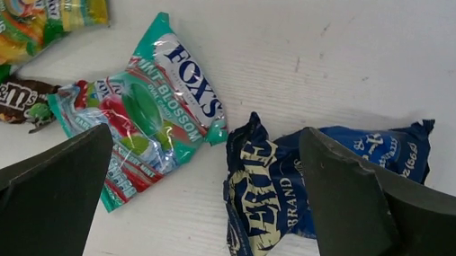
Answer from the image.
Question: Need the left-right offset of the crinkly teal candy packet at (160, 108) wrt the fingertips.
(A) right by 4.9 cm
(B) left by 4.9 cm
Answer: (B)

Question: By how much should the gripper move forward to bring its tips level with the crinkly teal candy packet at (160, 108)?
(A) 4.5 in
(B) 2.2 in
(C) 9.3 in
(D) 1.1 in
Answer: (A)

